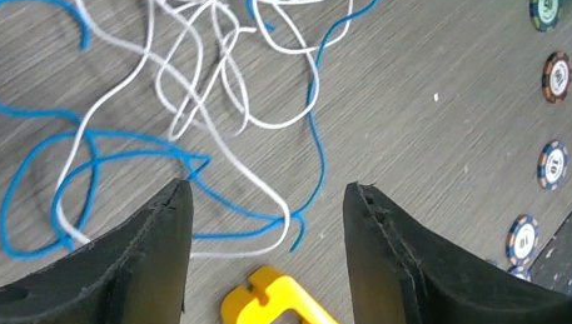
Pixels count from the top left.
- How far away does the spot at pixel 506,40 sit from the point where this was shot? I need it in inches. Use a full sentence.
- Relative to the camera, the spot at pixel 506,40 sits at a depth of 14.5 inches.
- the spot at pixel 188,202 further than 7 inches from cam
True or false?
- false
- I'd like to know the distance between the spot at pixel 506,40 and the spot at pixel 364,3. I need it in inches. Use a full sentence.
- The Euclidean distance from the spot at pixel 506,40 to the spot at pixel 364,3 measures 5.4 inches.
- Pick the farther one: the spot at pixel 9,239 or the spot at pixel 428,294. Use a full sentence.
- From the camera's viewpoint, the farther of the spot at pixel 9,239 and the spot at pixel 428,294 is the spot at pixel 9,239.
